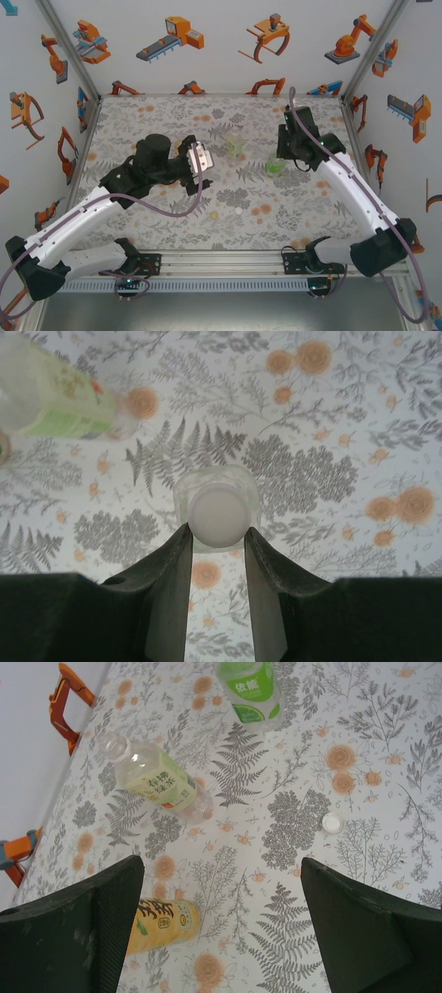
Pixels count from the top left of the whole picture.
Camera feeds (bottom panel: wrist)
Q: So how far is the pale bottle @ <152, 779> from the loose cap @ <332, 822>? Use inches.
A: 10 inches
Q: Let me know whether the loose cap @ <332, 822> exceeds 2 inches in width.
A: no
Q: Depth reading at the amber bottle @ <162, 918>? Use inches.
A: 12 inches
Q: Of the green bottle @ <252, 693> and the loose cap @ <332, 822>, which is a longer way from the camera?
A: the loose cap
